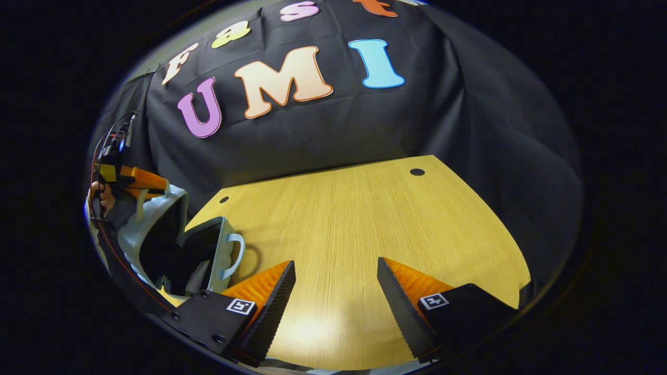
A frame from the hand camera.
Please tell me whether pixel (239, 197) or the yellow wooden table near (364, 219) is farther from the camera. -> Pixel (239, 197).
Please tell me whether pixel (231, 113) or pixel (411, 225) is farther from the camera. -> Pixel (231, 113).
What is the depth value of pixel (449, 119)? A rough figure will do. Spell it out. -> Fifty-six centimetres.
please estimate depth for pixel (398, 173)
A rough figure will do. Spell it out. -> Fifty-nine centimetres.
what is distance of pixel (318, 136) to the camera
A rough figure will do. Spell it out. -> Sixty-five centimetres.
